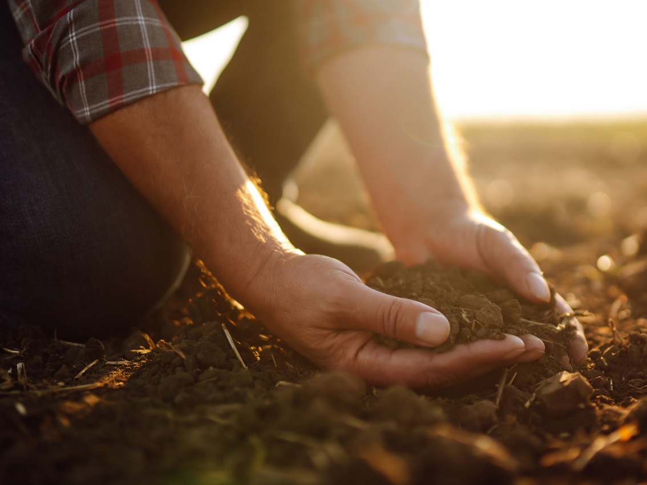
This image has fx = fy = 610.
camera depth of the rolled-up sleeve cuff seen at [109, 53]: 388 millimetres
